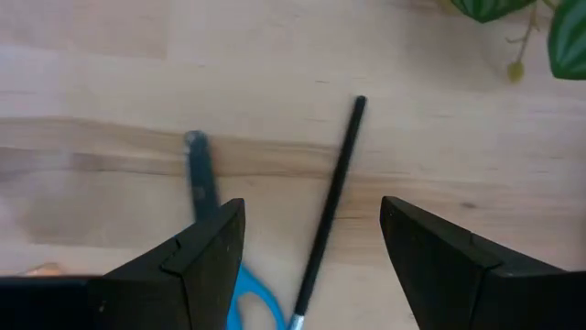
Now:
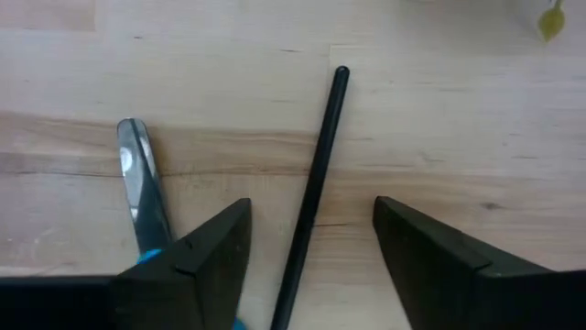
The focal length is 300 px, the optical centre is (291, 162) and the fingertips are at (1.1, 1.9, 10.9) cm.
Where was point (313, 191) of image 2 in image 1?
[335, 192]
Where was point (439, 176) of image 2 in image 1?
[430, 182]
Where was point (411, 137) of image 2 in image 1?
[409, 152]
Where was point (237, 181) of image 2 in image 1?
[275, 181]
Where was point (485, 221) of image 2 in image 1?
[465, 217]
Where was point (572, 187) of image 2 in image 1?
[530, 193]
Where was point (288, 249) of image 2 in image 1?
[314, 238]
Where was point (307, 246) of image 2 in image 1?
[328, 235]
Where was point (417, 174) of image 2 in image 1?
[414, 180]
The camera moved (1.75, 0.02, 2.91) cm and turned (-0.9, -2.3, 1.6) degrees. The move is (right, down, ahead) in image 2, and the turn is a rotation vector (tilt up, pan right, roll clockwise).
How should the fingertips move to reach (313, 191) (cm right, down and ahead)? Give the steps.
In image 1: (335, 192)
Lens distortion: small
Corrected for the turn = (335, 192) rotated by (0.9, 2.3, -1.6) degrees = (348, 186)
Shift in x = 348 - 313 = 35 px
Pixels from centre = 348 - 291 = 57 px
Depth = (focal length * move right - pixels from centre * move ahead) / shift = (300 * 1.75 - 57 * 2.91) / 35 = (525 - 165.87) / 35 = 359.13 / 35 = 10.3 cm
Right of the camera = (x - centre x) * depth / focal length = (313 - 291) * 10.3 / 300 = 0.8 cm
Down from the camera = (y - centre y) * depth / focal length = (191 - 162) * 10.3 / 300 = 1.0 cm
Offset = (right, down, depth) - fingertips = (0.8, 1.0, 10.3) - (1.1, 1.9, 10.9) = (-0.3, -0.9, -0.6) cm
Between the fingers? yes
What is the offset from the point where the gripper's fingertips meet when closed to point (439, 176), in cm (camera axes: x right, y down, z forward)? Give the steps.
In image 1: (430, 182)
Lens distortion: small
Corrected for the turn = (430, 182) rotated by (0.9, 2.3, -1.6) degrees = (445, 173)
Shift in x = 445 - 439 = 6 px, too small to triangulate
Depth ~ 10.5 cm
Right of the camera = (x - centre x) * depth / focal length = (439 - 291) * 10.5 / 300 = 5.2 cm
Down from the camera = (y - centre y) * depth / focal length = (176 - 162) * 10.5 / 300 = 0.5 cm
Offset = (right, down, depth) - fingertips = (5.2, 0.5, 10.5) - (1.1, 1.9, 10.9) = (4.1, -1.4, -0.4) cm
Between the fingers? maybe
